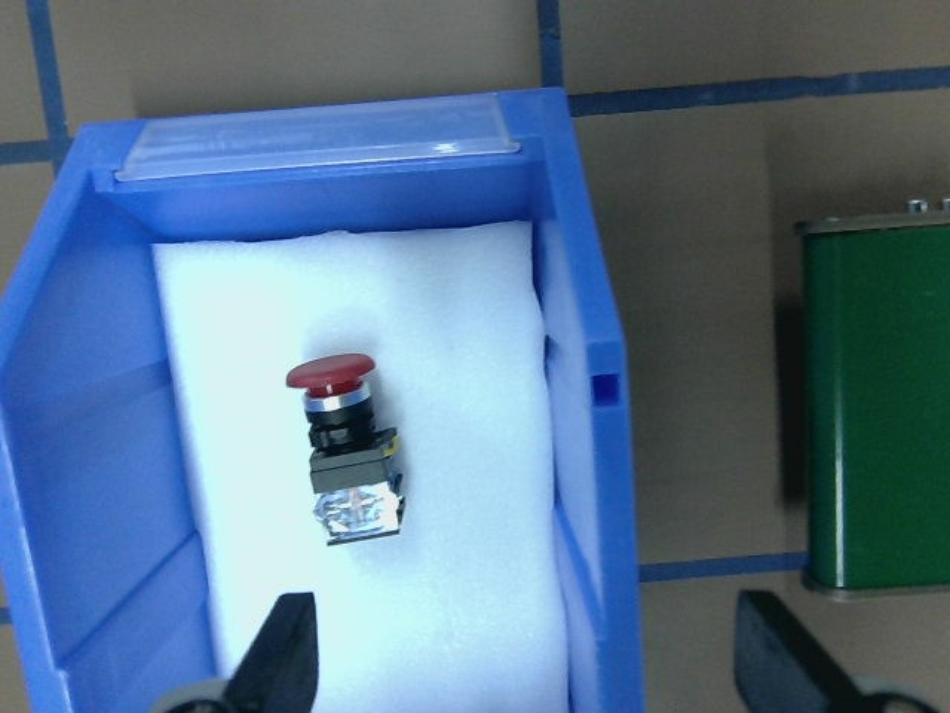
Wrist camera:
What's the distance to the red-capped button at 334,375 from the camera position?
Estimated at 28.0 cm.
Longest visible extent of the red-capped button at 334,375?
I'd guess 3.6 cm.
